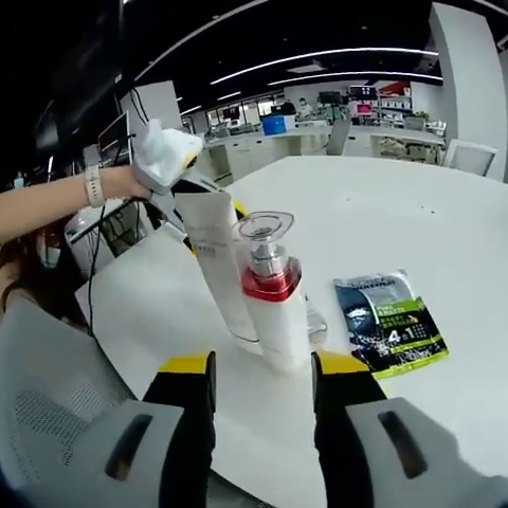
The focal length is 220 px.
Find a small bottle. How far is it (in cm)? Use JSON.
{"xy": [271, 272], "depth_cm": 14.4}
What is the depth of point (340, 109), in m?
4.109
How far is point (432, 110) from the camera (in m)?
2.991
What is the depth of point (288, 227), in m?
0.130
